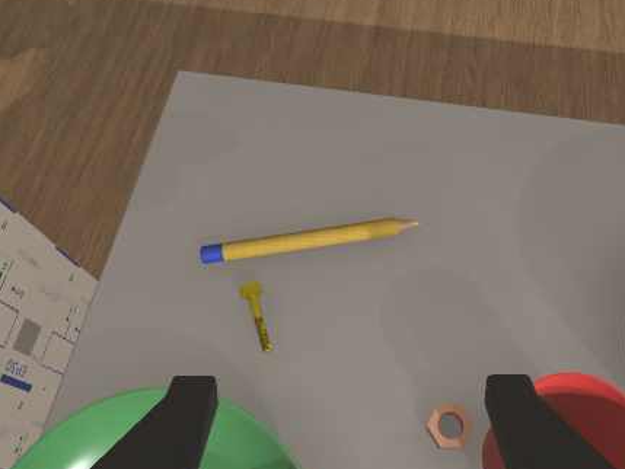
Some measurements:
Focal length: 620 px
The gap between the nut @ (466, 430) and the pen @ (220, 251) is 9cm.
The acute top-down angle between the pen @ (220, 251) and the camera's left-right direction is 7 degrees.
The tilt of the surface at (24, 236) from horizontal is 90 degrees.
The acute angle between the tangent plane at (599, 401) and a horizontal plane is 89 degrees.
